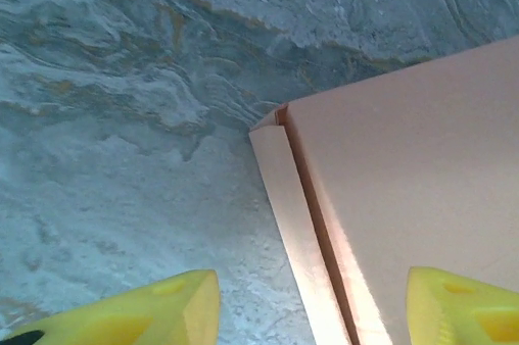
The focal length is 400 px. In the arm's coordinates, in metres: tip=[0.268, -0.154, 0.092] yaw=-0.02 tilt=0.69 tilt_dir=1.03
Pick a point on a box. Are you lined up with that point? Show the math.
Box: pixel (454, 171)
Going straight down, the gripper lands at: (238, 250)
Gap right in the picture ≈ 0.066 m
Gap up in the picture ≈ 0.031 m
Picture right, in the arm's axes = (cos(yaw), sin(yaw)) = (cos(-0.02), sin(-0.02)) = (1.000, -0.020)
Picture up, in the arm's axes = (-sin(yaw), cos(yaw)) = (0.020, 1.000)
Move = gap right × picture right + gap up × picture up = 0.066 × (1.000, -0.020) + 0.031 × (0.020, 1.000) = (0.067, 0.030) m
Target = tip + move = (0.268, -0.154) + (0.067, 0.030) = (0.335, -0.124) m
Length of the move = √(0.067² + 0.030²) = 0.073 m
Lined up (within 0.02 m)? 0.073 ≥ 0.02, so no
